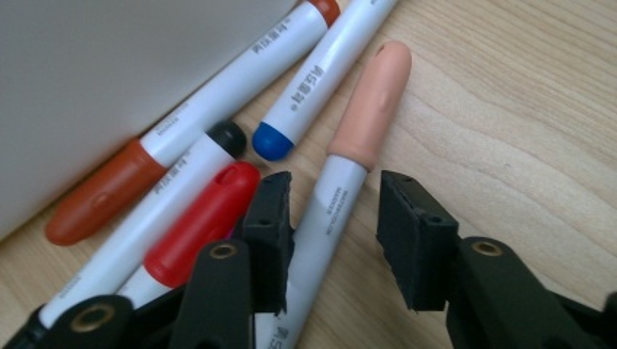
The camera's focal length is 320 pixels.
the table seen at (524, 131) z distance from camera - 11.0 centimetres
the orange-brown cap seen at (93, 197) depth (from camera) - 10.8 centimetres
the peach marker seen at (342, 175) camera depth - 10.1 centimetres
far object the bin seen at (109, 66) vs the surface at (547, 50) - the surface at (547, 50)
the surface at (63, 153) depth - 10.0 centimetres
